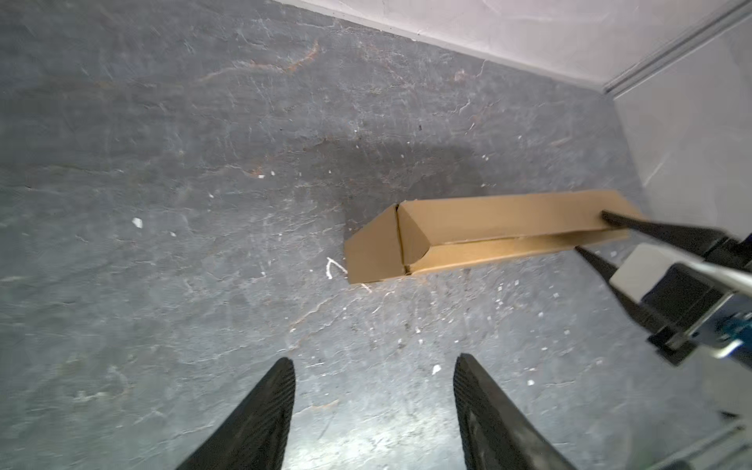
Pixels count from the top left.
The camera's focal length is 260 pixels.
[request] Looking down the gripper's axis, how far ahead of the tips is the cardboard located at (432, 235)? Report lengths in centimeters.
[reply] Close to 9.8 cm.
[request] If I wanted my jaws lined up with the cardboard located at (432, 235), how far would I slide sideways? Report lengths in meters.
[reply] Estimate: 0.040 m right.
